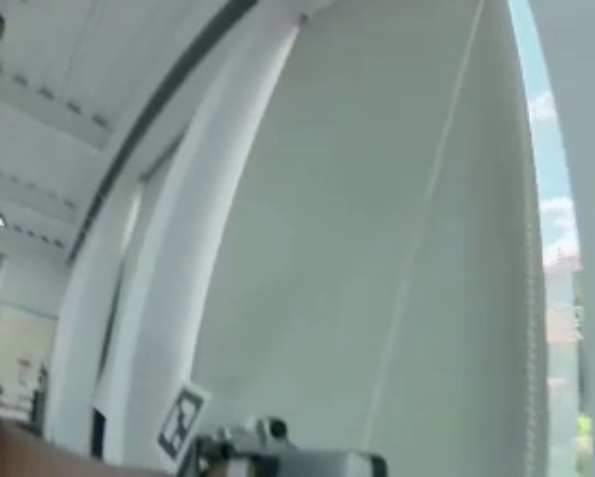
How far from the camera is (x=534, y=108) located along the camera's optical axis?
1.160ft

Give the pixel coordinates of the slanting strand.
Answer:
(436, 169)

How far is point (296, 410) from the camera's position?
1.427ft

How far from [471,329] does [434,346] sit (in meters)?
0.046

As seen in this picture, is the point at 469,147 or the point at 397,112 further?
the point at 397,112

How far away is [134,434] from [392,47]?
974mm

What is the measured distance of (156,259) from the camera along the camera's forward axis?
0.799m

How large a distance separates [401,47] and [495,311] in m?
0.609

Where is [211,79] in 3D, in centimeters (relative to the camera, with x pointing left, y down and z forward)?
(44.7, -78.3, 171.3)

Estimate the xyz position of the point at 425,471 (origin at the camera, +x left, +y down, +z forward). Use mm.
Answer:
(-116, 229, 255)

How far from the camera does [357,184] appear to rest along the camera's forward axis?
0.543 metres

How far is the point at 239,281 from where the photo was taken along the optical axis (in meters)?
0.714

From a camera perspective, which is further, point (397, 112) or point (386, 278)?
point (397, 112)

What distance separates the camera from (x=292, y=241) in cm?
61.7

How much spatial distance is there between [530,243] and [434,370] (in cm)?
16.8

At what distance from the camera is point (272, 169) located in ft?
2.689

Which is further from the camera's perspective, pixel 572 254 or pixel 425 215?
pixel 425 215

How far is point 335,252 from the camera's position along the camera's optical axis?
20.05 inches
